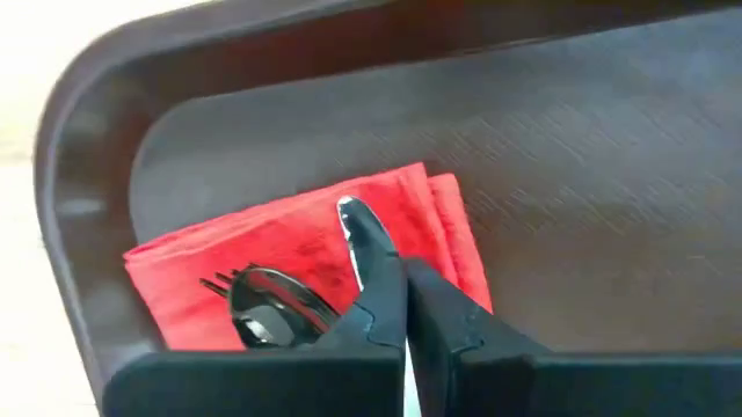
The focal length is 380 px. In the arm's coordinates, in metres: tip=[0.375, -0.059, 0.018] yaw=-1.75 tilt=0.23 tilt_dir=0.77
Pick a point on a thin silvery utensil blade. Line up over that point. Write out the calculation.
Thin silvery utensil blade: pixel (351, 226)
Where the gripper would land: (412, 264)
Gap right in the picture ≈ -0.017 m
Gap up in the picture ≈ 0.014 m
Picture right, in the arm's axes = (cos(yaw), sin(yaw)) = (cos(-1.75), sin(-1.75)) = (-0.178, -0.984)
Picture up, in the arm's axes = (-sin(yaw), cos(yaw)) = (0.984, -0.178)
Move = gap right × picture right + gap up × picture up = -0.017 × (-0.178, -0.984) + 0.014 × (0.984, -0.178) = (0.017, 0.014) m
New position = tip + move = (0.375, -0.059) + (0.017, 0.014) = (0.392, -0.045) m
Length of the move = √(0.017² + 0.014²) = 0.022 m
Already lined up (within 0.02 m)? 0.022 ≥ 0.02, so no
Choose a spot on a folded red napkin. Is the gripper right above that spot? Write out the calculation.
Folded red napkin: pixel (290, 236)
Where the gripper would land: (412, 264)
Gap right in the picture ≈ -0.036 m
Gap up in the picture ≈ 0.010 m
Picture right, in the arm's axes = (cos(yaw), sin(yaw)) = (cos(-1.75), sin(-1.75)) = (-0.178, -0.984)
Picture up, in the arm's axes = (-sin(yaw), cos(yaw)) = (0.984, -0.178)
Move = gap right × picture right + gap up × picture up = -0.036 × (-0.178, -0.984) + 0.010 × (0.984, -0.178) = (0.016, 0.034) m
New position = tip + move = (0.375, -0.059) + (0.016, 0.034) = (0.391, -0.025) m
Length of the move = √(0.016² + 0.034²) = 0.038 m
Lined up (within 0.02 m)? 0.038 ≥ 0.02, so no
